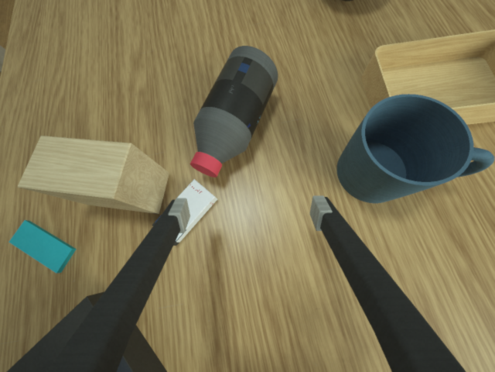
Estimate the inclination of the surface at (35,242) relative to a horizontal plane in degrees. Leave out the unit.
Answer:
0
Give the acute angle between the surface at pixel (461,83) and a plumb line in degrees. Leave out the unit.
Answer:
90
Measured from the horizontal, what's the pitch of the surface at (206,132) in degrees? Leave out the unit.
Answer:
35
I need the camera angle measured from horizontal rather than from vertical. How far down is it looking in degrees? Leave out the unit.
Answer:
72
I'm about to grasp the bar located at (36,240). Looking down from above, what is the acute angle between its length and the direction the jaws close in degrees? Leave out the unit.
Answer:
26
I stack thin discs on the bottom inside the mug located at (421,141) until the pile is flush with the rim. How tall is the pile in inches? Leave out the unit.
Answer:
2.7
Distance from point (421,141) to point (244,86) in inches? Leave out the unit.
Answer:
6.9
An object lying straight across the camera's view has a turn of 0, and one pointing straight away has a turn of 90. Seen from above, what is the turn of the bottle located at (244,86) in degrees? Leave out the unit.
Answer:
67
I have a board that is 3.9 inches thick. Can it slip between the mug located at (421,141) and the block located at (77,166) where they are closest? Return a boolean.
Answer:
true
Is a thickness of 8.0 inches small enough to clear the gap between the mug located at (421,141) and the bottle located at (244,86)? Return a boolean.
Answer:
false
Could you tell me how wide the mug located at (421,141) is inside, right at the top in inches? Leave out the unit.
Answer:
2.9
